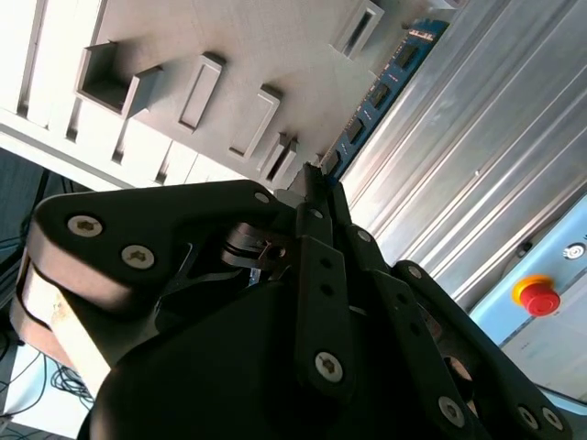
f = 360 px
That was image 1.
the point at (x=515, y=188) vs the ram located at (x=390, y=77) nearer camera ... The ram located at (x=390, y=77)
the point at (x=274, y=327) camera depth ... 7.8 centimetres
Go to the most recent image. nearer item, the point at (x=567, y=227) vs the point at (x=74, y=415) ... The point at (x=567, y=227)
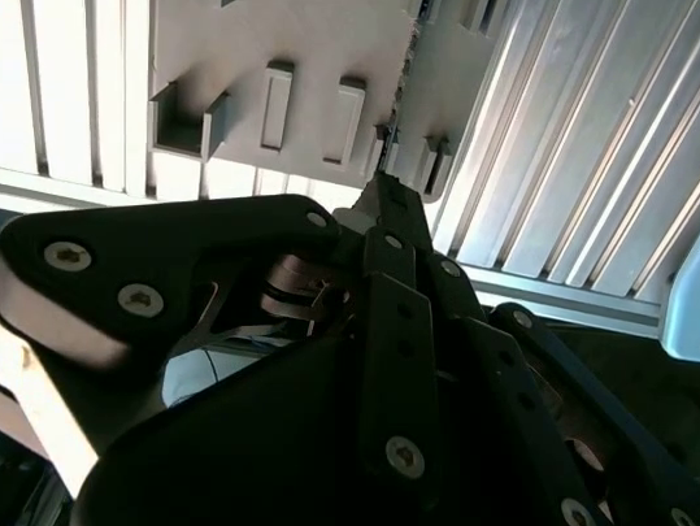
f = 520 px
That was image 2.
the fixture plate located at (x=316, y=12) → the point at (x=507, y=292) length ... 26.6 centimetres
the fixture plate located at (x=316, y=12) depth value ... 30.5 centimetres
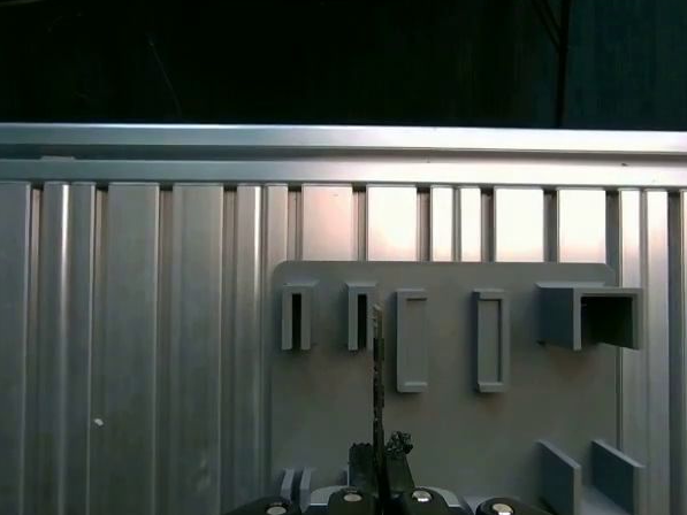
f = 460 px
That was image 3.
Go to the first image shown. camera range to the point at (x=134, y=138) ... 30.4 centimetres
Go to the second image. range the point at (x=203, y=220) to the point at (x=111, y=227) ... 1.7 centimetres
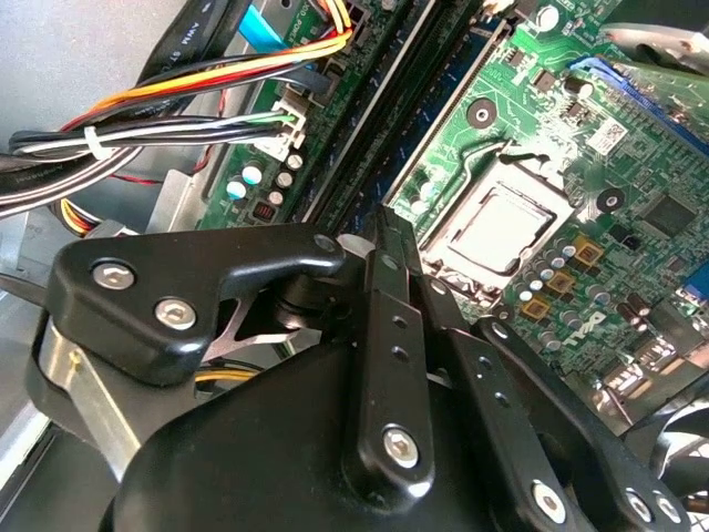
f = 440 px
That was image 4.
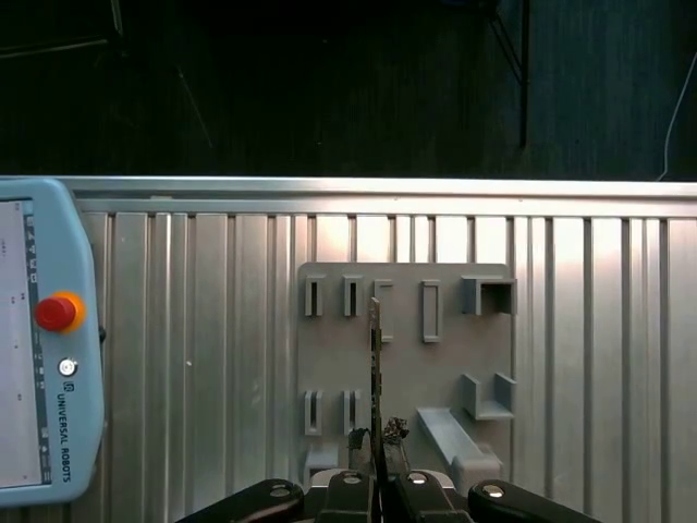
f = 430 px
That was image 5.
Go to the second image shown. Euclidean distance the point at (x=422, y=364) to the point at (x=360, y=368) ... 1.1 centimetres
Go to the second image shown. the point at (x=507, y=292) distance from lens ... 43.2 centimetres
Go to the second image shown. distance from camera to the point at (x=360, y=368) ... 8.2 centimetres
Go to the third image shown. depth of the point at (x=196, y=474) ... 27.1 centimetres
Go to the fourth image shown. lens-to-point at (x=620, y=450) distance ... 9.4 centimetres
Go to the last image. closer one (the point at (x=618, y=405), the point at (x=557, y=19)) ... The point at (x=618, y=405)
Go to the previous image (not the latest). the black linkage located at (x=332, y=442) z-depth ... 7.0 centimetres
